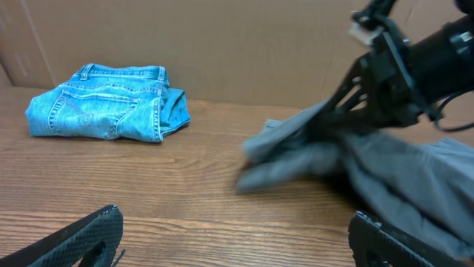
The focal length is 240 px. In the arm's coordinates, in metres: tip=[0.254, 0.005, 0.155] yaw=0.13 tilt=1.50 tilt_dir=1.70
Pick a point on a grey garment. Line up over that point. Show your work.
Grey garment: at (422, 208)
Going straight down, the gripper lands: below the picture
Offset right in the picture ≈ 0.215 m
Offset up in the picture ≈ 0.122 m
Picture right, in the arm's axes = (cos(yaw), sin(yaw)) = (cos(0.13), sin(0.13)) = (0.992, 0.130)
Picture up, in the arm's axes = (-sin(yaw), cos(yaw)) = (-0.130, 0.992)
Move = offset right × picture right + offset up × picture up = 0.215 × (0.992, 0.130) + 0.122 × (-0.130, 0.992) = (0.197, 0.149) m
Target = tip + move = (0.254, 0.005) + (0.197, 0.149) = (0.451, 0.154) m
Length of the move = √(0.197² + 0.149²) = 0.247 m
Lined up to begin with (within 0.02 m)? 0.247 ≥ 0.02, so no
